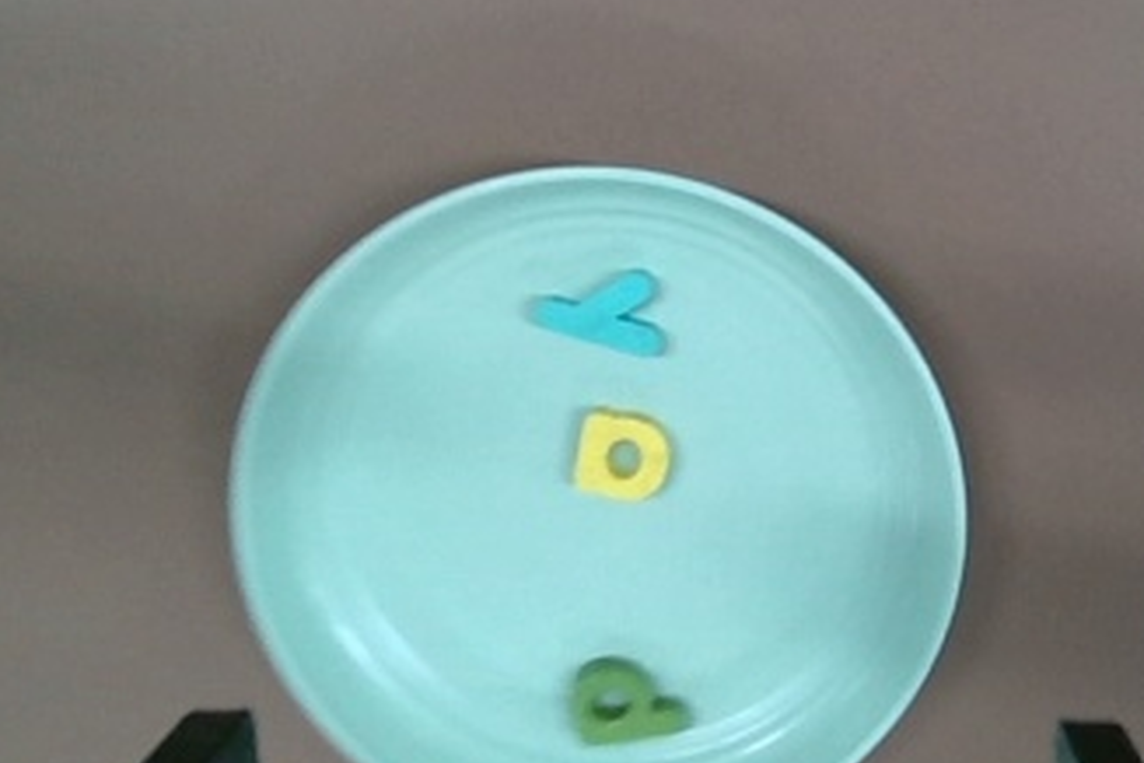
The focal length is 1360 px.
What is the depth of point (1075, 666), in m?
0.399
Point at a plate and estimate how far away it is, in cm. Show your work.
Position in the image: (596, 488)
Opposite edges: (232, 511), (963, 511)
Span in pixels = 963 - 232 = 731 px
Real span ≈ 19.8 cm
Depth = focal length × real span / span in pixels = 1360 × 19.8 / 731 = 36.8 cm
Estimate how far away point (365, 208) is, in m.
0.378
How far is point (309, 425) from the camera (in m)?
0.374
